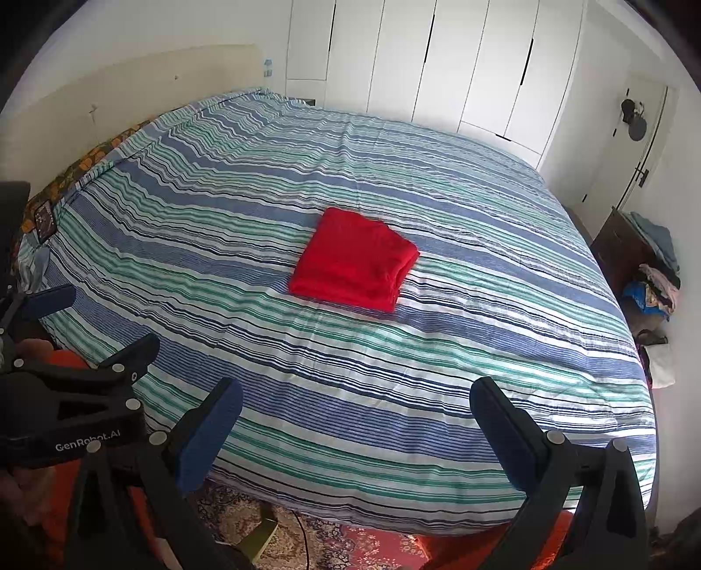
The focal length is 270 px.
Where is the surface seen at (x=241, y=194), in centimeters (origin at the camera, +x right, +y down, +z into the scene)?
(-30.0, -28.5, 64.0)

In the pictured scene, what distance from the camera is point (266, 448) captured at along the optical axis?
27.5cm

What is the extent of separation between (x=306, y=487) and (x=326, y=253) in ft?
1.211

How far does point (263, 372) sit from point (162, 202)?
616mm

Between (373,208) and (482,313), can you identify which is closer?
(482,313)

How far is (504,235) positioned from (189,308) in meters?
0.756

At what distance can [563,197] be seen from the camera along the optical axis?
77.20 inches

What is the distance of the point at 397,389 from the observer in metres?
0.352

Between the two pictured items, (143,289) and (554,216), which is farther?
(554,216)

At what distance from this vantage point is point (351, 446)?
0.288 m

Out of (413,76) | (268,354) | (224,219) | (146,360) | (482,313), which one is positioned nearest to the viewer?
(146,360)

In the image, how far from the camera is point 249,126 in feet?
3.178

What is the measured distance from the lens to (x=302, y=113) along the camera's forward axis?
4.075ft

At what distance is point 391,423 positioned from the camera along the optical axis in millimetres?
314

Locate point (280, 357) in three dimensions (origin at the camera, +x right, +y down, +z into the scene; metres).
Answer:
(-0.102, 0.080, 0.363)

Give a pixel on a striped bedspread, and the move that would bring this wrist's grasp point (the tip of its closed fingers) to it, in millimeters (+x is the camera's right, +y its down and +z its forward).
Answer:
(438, 360), offset (129, 54, 257)

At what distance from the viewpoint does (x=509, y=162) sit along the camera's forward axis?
1.163m

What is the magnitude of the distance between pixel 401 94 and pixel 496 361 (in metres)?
2.233

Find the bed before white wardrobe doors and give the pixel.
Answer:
(438, 66)
